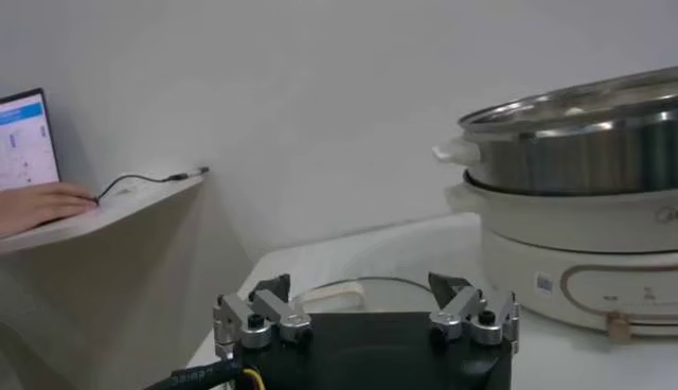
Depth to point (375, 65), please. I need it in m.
0.690 meters
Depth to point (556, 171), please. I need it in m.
0.308 meters
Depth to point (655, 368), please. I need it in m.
0.290 meters
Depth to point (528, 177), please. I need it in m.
0.331 meters
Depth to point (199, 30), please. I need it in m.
0.706 meters
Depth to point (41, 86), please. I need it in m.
0.771 meters
